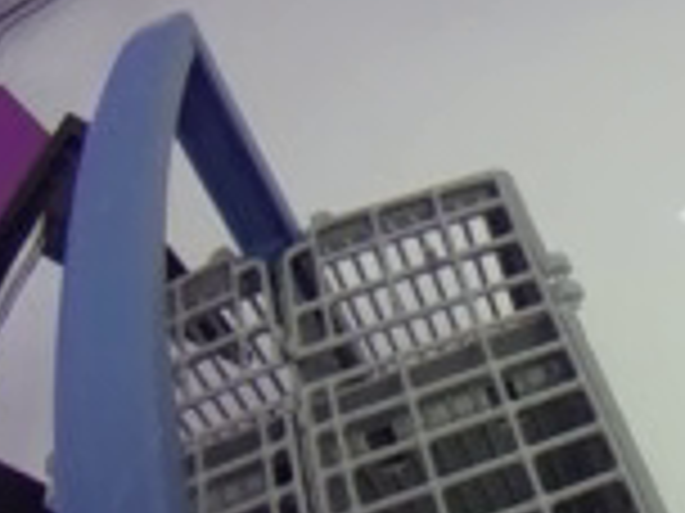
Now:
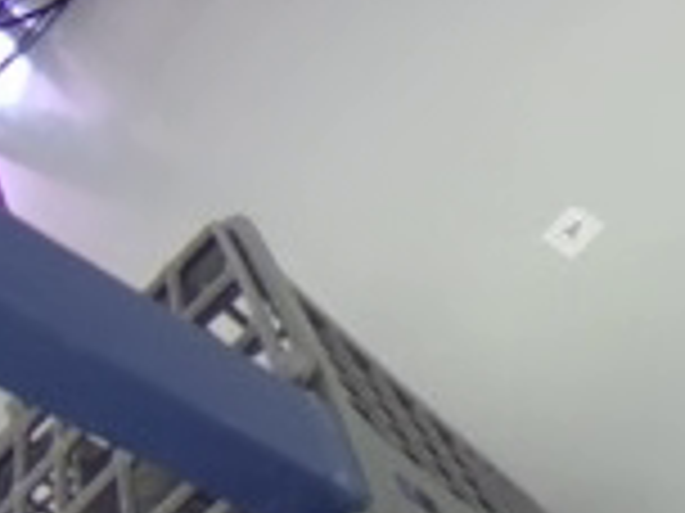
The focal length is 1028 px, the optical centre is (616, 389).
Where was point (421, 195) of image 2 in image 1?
[560, 181]
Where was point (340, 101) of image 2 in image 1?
[459, 105]
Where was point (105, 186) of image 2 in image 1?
hidden
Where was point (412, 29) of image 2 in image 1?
[520, 65]
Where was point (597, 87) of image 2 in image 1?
out of view
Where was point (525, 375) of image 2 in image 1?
[677, 301]
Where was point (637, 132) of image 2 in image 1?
out of view
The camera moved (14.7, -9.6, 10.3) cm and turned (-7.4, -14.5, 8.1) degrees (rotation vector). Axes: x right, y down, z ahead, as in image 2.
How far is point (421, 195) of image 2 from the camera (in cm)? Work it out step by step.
Match in image 1: (560, 181)
Lens distortion: small
Without the rotation = (560, 181) rotated by (7.4, 14.5, -8.1) degrees = (785, 25)
Parallax in x = 785 - 421 = 364 px
Pixels from centre = 785 - 616 = 169 px
Depth = (focal length * move right - pixels from centre * move ahead) / parallax = (1028 * 14.7 - 169 * 10.3) / 364 = (15111.6 - 1740.7) / 364 = 13370.9 / 364 = 36.7 cm
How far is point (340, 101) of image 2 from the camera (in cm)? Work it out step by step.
Match in image 1: (459, 105)
Lens distortion: too large to triangulate
Depth: about 43.1 cm
